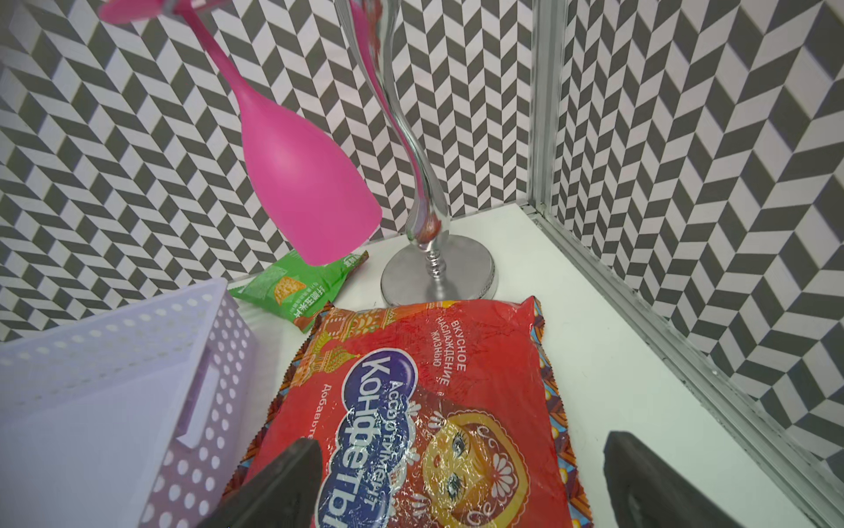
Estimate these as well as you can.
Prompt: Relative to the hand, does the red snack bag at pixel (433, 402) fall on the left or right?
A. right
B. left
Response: B

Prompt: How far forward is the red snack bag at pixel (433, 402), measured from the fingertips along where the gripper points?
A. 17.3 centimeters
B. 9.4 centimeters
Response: B

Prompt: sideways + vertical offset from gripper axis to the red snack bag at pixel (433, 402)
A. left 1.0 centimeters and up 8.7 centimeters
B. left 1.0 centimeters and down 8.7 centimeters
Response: B

